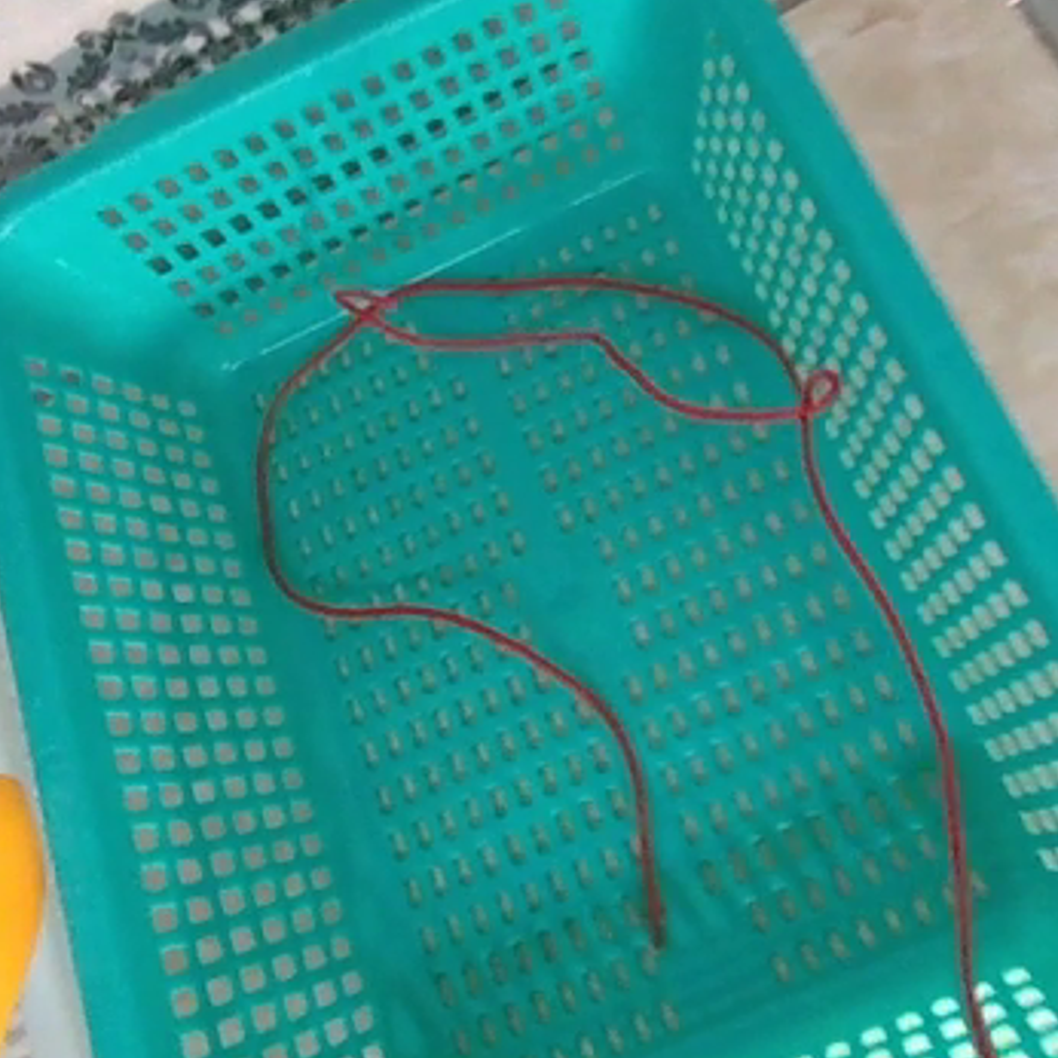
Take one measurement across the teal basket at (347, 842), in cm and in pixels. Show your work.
Actual size ≈ 26.6 cm
Edge pixels: (16, 677), (1032, 469)
Apparent size = sqrt((1032 - 16)^2 + (677 - 469)^2) = 1037 px
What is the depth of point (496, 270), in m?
0.441
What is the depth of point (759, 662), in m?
0.378
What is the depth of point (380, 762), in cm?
39.5
